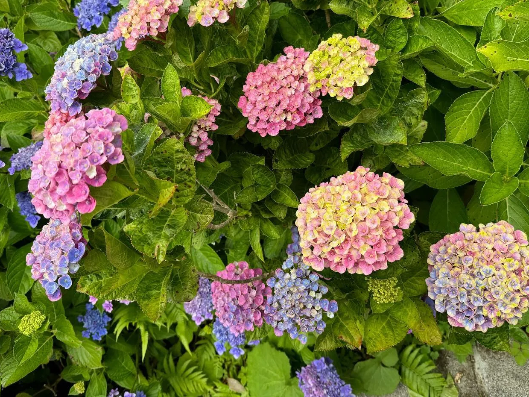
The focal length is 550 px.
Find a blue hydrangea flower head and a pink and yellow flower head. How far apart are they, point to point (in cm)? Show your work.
Blue hydrangea flower head: at (80, 72), depth ≈ 79.7 cm
Pink and yellow flower head: at (353, 222), depth ≈ 75.3 cm
Offset in the image plane ≈ 44.4 cm
Depth offset = 79.7 − 75.3 = 4.4 cm
Straight-line distance = √(offset in the image plane² + depth offset²) = √(44.4² + 4.4²) = 44.6 cm
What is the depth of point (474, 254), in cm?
80.5
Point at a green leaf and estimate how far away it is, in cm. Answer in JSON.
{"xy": [520, 55], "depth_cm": 79.5}
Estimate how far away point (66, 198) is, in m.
0.65
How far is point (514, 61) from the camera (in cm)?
79.8
